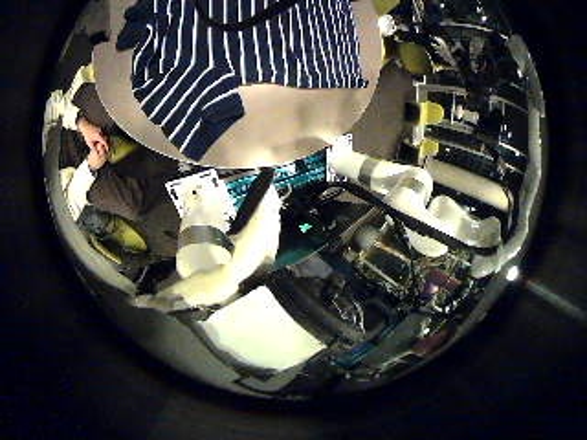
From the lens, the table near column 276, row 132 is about 289 millimetres away.
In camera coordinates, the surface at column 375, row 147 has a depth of 1966 millimetres.
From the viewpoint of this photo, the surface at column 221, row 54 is 186 millimetres away.
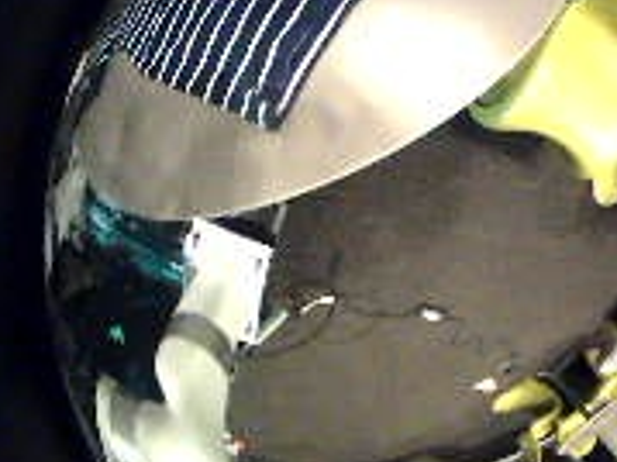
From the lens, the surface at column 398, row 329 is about 1363 millimetres away.
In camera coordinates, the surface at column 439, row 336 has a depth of 1368 millimetres.
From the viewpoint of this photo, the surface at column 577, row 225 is 940 millimetres away.
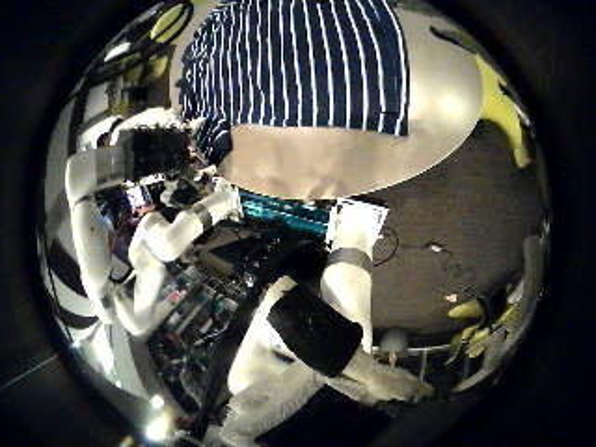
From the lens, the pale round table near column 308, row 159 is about 266 millimetres away.
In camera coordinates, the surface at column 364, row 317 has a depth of 150 millimetres.
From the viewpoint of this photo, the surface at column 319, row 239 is 443 millimetres away.
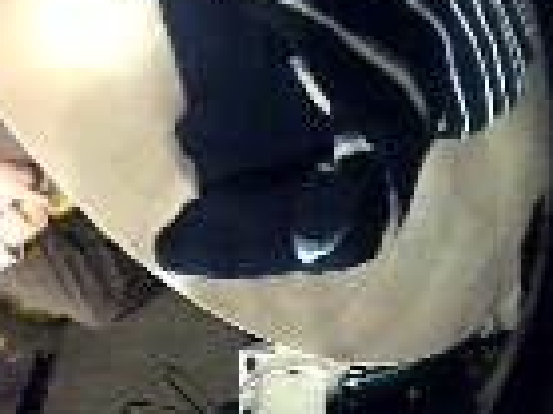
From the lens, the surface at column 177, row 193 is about 185 millimetres away.
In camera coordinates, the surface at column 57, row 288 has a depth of 474 millimetres.
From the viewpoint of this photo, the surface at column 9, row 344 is 838 millimetres away.
